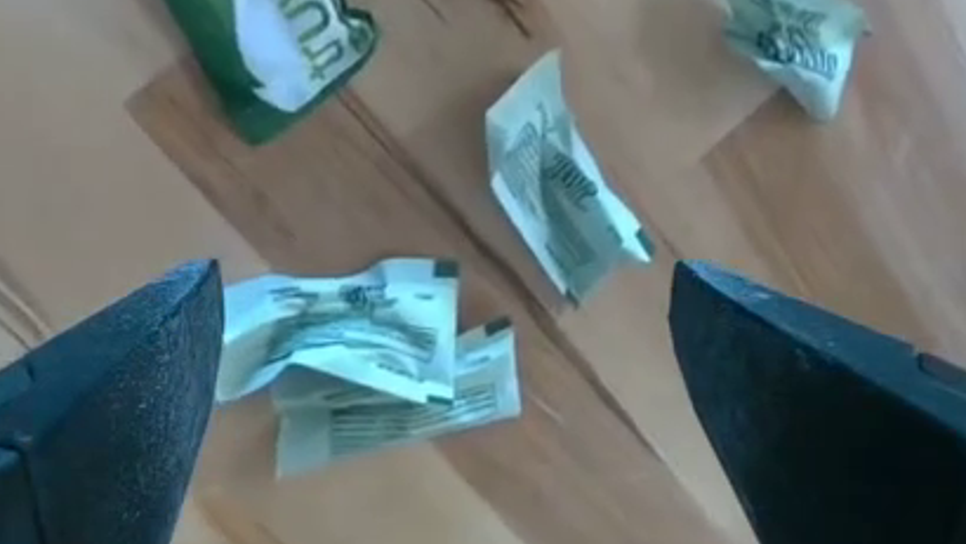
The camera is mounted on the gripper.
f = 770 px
* **gap fingertips the dark green Truvia sachet:** 3 inches.
